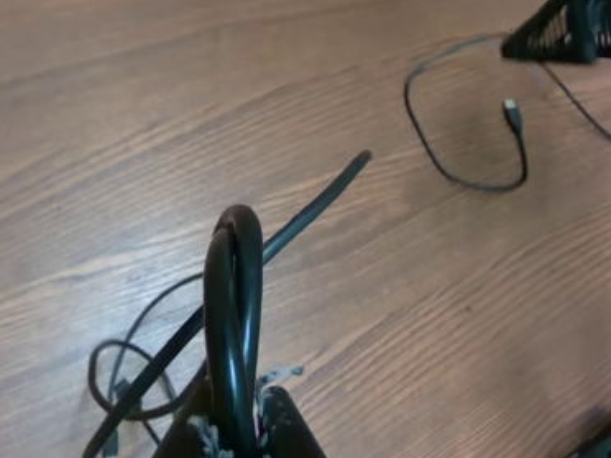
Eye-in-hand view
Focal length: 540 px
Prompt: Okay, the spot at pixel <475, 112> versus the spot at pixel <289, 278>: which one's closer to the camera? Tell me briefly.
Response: The spot at pixel <289, 278> sits closer.

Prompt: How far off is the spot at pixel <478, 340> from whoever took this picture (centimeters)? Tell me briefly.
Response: About 58.7 cm.

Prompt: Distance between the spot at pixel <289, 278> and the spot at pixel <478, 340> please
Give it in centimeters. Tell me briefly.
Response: About 21.5 cm.

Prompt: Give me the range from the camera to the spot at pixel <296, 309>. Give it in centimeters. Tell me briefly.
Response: 53.2 cm or so.

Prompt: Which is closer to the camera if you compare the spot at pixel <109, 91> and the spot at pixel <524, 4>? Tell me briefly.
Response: Pretty sure it's the spot at pixel <109, 91>.

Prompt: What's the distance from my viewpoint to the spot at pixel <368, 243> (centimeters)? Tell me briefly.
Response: 58.4 cm or so.

